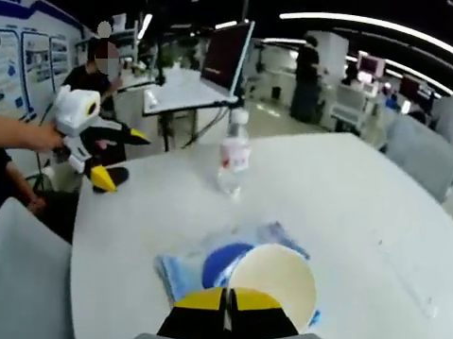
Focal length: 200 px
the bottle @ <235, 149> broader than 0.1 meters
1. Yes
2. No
2
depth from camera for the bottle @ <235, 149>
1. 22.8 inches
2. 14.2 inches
2
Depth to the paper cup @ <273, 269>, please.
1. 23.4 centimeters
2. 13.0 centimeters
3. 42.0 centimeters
2
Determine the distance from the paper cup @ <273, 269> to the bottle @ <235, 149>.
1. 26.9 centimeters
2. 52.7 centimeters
1
